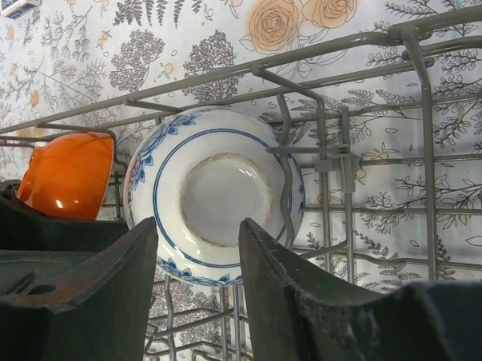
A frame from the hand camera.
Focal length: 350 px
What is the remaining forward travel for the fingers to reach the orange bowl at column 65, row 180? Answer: 3.7 inches.
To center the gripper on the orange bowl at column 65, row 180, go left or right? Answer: Left.
